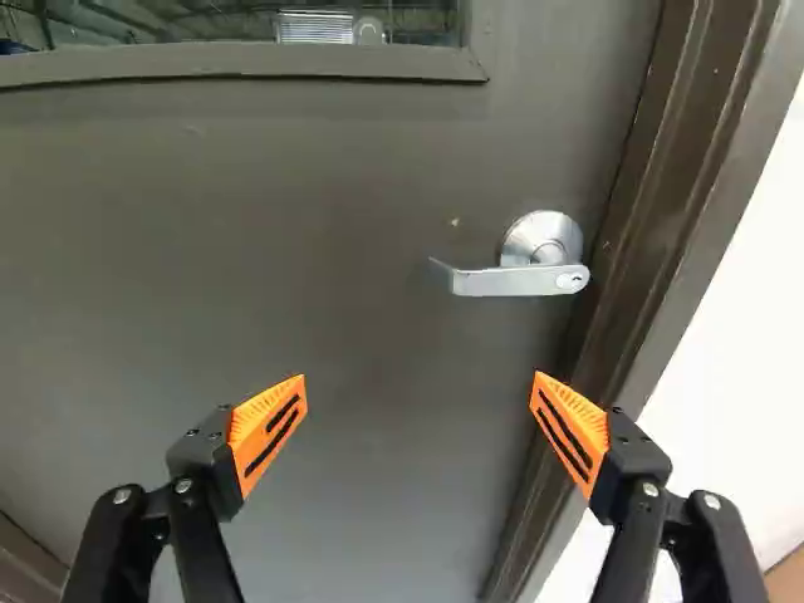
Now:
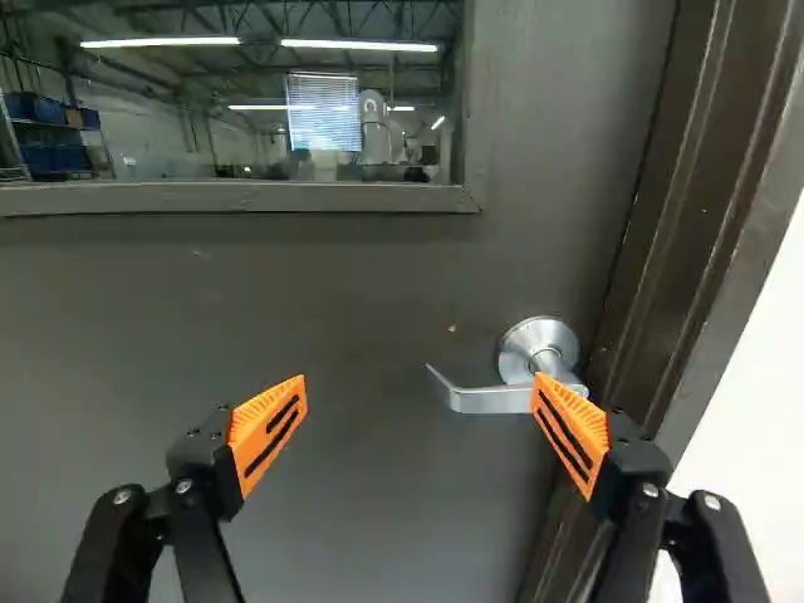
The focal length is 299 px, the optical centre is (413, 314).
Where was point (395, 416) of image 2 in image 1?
[398, 316]
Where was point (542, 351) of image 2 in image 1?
[544, 244]
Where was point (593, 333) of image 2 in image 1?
[599, 224]
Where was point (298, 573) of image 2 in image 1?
[308, 477]
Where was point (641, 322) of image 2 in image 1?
[646, 204]
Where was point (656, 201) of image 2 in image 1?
[669, 69]
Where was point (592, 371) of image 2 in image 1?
[593, 268]
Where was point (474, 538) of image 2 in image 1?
[472, 444]
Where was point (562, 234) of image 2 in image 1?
[571, 113]
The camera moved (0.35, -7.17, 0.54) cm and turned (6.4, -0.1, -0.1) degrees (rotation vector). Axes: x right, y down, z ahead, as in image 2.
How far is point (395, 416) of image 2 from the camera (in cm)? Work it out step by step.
In image 1: (398, 316)
Lens distortion: small
Corrected for the turn = (398, 316) rotated by (-6.4, 0.1, 0.1) degrees = (398, 350)
Parallax in y = 350 - 416 = -66 px
Pixels from centre = 350 - 314 = 36 px
Depth = (focal length × move down - pixels from centre × move ahead) / parallax = (299 × (-7.17) - 36 × 0.54) / (-66) = (-2143.83 - 19.44) / (-66) = -2163.27 / (-66) = 32.8 cm
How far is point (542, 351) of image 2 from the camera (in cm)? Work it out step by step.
In image 1: (544, 244)
Lens distortion: small
Corrected for the turn = (544, 244) rotated by (-6.4, 0.1, 0.1) degrees = (542, 279)
Parallax in y = 279 - 351 = -72 px
Pixels from centre = 279 - 314 = -35 px
Depth = (focal length × move down - pixels from centre × move ahead) / parallax = (299 × (-7.17) - (-35) × 0.54) / (-72) = (-2143.83 - (-18.9)) / (-72) = -2124.93 / (-72) = 29.5 cm
